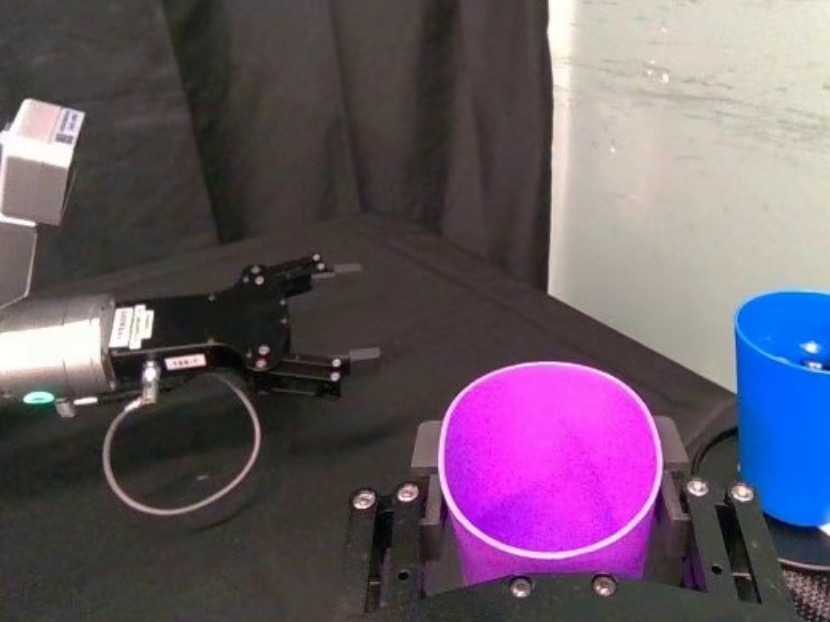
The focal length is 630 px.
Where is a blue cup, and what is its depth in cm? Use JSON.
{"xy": [811, 422], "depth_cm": 22.6}
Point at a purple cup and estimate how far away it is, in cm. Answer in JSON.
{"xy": [552, 466], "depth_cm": 17.1}
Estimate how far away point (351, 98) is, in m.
0.848
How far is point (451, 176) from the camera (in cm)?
97.2
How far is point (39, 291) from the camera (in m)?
0.716
